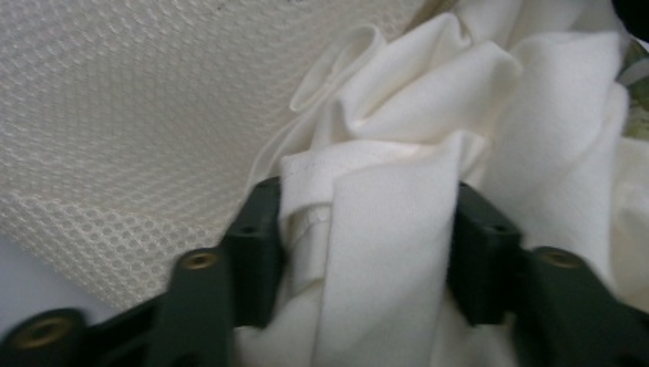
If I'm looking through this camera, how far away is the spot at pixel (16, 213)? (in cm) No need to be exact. About 14 centimetres
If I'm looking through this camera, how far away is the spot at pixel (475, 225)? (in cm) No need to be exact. About 7 centimetres
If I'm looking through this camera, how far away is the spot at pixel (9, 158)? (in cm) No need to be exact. About 14 centimetres
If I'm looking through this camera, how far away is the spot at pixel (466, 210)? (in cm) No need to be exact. About 8 centimetres
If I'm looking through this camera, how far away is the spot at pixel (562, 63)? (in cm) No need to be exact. About 10 centimetres
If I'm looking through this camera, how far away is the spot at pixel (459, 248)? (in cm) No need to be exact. About 8 centimetres
